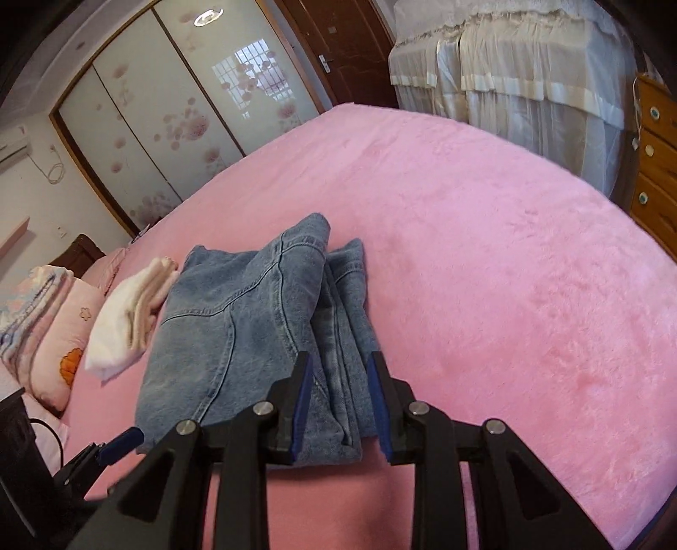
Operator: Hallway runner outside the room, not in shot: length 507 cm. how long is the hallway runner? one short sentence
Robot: The hallway runner is 507 cm long.
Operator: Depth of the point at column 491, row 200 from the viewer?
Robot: Roughly 26 cm.
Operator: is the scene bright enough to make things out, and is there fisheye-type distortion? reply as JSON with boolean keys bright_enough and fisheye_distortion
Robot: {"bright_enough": true, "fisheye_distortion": true}
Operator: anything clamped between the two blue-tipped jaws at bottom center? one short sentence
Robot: No, the jaws are open with nothing clamped between them.
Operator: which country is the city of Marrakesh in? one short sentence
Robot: Marrakesh is in Morocco.
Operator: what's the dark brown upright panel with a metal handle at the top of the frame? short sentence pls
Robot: It's a door.
